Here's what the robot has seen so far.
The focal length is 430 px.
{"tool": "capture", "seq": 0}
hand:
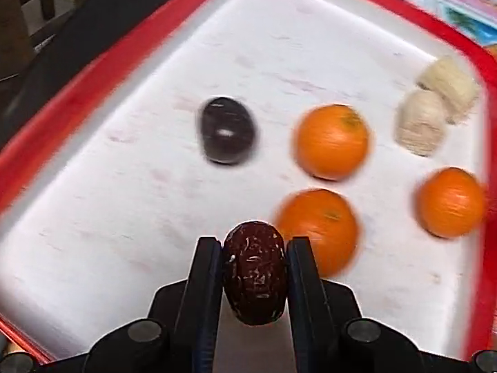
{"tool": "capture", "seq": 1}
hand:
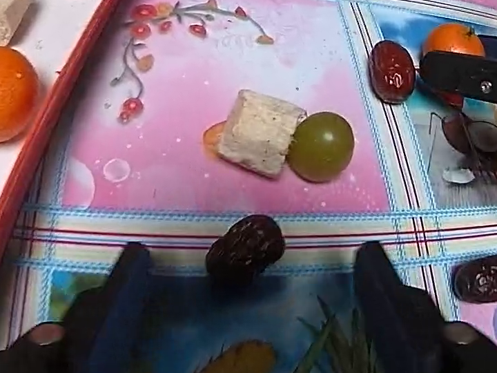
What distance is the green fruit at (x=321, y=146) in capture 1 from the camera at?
About 5.7 inches.
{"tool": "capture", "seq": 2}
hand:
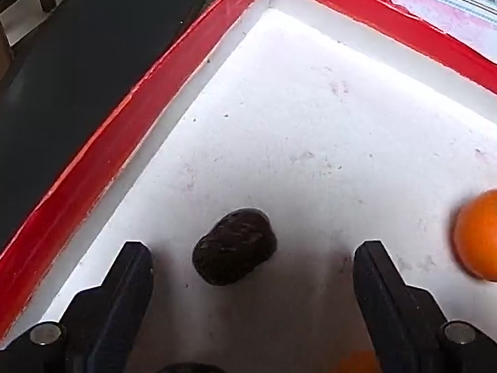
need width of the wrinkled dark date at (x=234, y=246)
About 0.7 inches.
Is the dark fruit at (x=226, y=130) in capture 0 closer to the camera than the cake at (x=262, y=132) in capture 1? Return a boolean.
False
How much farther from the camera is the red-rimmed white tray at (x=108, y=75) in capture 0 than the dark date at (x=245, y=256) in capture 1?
2.5 inches.
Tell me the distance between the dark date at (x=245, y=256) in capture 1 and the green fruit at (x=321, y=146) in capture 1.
About 1.8 inches.
